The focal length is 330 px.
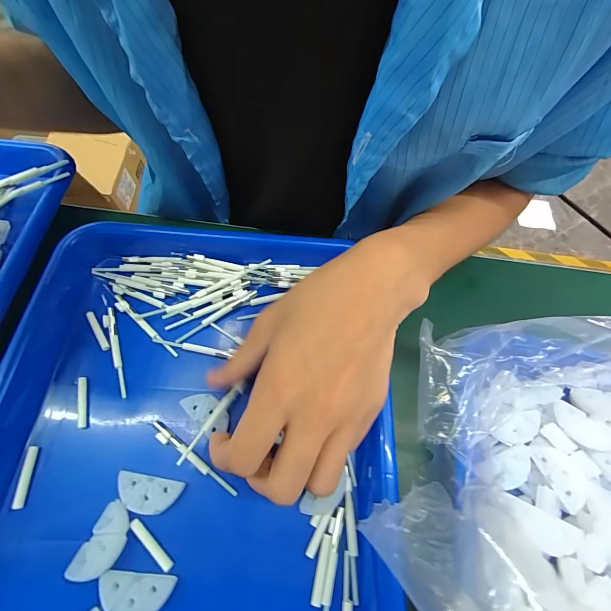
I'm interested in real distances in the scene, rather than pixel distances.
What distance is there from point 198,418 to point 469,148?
23.7 cm

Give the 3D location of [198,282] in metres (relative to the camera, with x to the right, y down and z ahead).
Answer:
(-0.086, -0.019, 0.267)

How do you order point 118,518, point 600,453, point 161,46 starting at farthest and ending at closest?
1. point 600,453
2. point 118,518
3. point 161,46

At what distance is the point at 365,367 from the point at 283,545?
0.396 ft

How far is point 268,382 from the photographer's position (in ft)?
0.57

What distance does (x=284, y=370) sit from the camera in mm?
174

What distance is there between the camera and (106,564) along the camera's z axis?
0.613 feet

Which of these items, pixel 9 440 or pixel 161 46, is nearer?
pixel 161 46

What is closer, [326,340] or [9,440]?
[326,340]

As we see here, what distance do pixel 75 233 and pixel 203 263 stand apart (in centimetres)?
9.7

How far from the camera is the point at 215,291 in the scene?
0.851 ft

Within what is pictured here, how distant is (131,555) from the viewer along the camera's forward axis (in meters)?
0.19

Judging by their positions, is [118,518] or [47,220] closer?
[118,518]

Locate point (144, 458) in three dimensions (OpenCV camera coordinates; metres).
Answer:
(-0.115, 0.110, 0.242)

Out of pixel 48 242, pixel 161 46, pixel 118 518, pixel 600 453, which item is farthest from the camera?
pixel 48 242

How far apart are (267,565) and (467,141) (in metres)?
0.27

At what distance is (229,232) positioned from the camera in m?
0.29

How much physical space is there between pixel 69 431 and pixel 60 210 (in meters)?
0.17

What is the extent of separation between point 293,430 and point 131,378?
133mm

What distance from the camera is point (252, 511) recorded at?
0.21 metres

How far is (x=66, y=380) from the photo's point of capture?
9.24 inches

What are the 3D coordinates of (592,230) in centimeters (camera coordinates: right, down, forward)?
(103.2, -27.3, 118.5)

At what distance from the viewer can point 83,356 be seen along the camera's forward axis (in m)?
0.24
